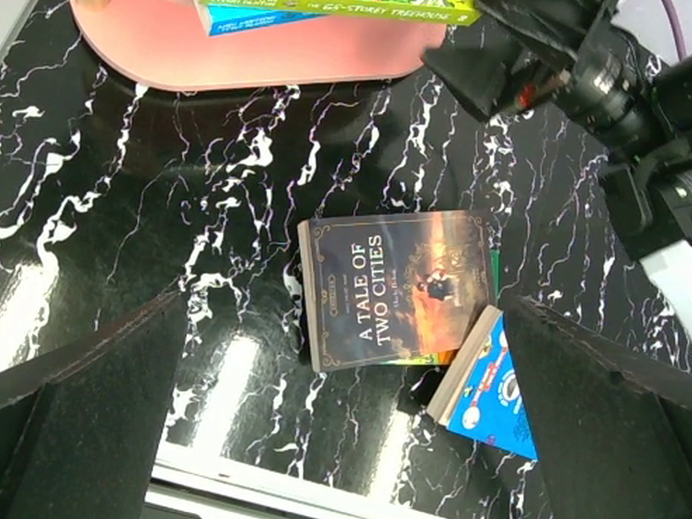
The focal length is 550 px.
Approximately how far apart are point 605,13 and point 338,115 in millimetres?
290

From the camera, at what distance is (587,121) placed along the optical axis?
436mm

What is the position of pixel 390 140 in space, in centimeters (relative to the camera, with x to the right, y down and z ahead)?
(5.1, -13.5, 61.5)

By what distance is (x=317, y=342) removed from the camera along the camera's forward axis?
51.9cm

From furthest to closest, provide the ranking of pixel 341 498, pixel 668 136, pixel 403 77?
1. pixel 403 77
2. pixel 341 498
3. pixel 668 136

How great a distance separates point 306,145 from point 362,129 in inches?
2.74

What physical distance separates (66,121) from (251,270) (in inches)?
8.51

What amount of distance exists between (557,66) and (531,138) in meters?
0.33

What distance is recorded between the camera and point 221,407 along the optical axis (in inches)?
20.65

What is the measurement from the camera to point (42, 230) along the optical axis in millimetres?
479

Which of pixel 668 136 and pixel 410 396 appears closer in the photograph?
pixel 668 136

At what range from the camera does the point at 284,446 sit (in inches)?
21.43

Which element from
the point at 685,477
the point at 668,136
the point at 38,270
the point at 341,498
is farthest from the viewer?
the point at 341,498

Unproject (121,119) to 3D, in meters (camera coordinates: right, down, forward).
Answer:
(-0.210, -0.131, 0.509)

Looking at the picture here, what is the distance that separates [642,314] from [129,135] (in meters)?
0.68

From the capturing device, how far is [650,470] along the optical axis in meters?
0.08

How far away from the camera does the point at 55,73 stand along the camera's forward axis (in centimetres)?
49.1

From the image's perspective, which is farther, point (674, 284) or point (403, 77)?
point (403, 77)

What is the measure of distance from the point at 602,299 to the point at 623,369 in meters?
0.69

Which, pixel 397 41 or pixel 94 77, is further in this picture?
pixel 397 41

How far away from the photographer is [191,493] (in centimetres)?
51.5

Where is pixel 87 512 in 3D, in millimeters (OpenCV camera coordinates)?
(-44, 43, 96)

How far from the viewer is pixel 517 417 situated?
0.60 metres
